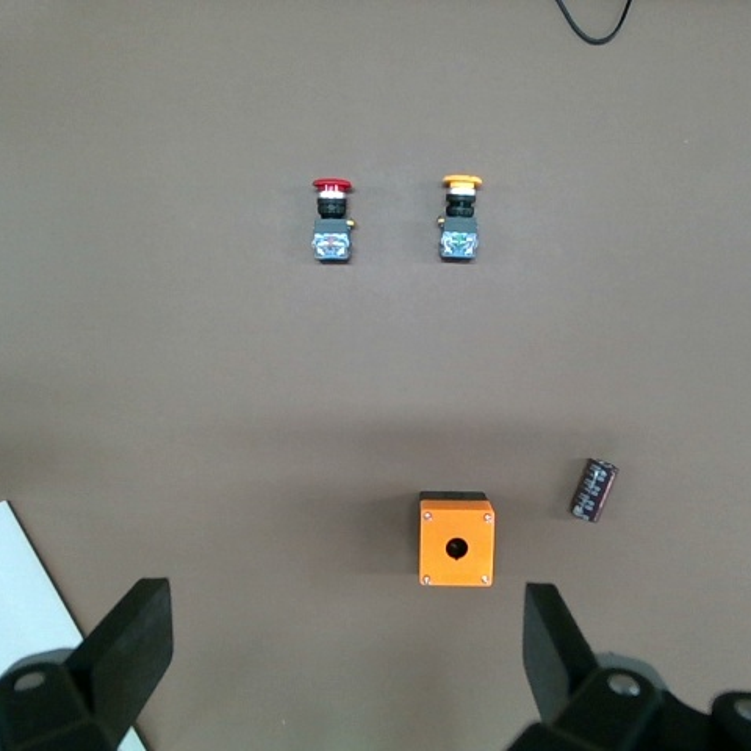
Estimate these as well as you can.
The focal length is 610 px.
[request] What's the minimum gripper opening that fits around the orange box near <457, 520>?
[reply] 7.1cm
